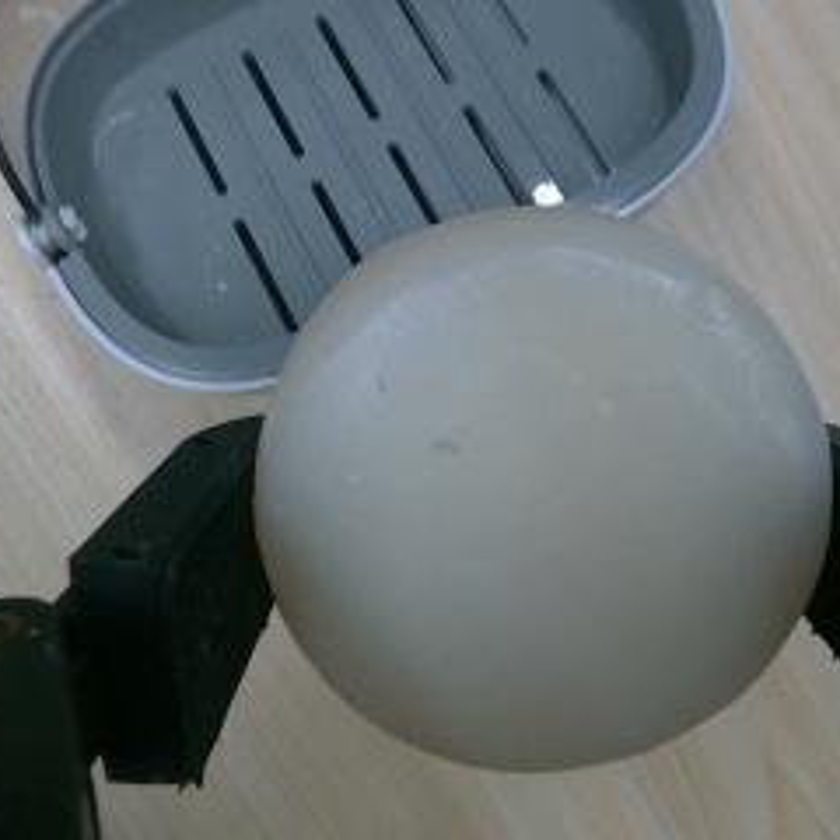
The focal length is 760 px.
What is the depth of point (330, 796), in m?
0.195
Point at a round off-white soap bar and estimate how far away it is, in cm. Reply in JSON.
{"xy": [544, 488], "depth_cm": 7.5}
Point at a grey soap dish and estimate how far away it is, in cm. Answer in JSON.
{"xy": [232, 138], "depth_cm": 15.9}
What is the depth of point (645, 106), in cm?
16.8
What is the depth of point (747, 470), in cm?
7.6
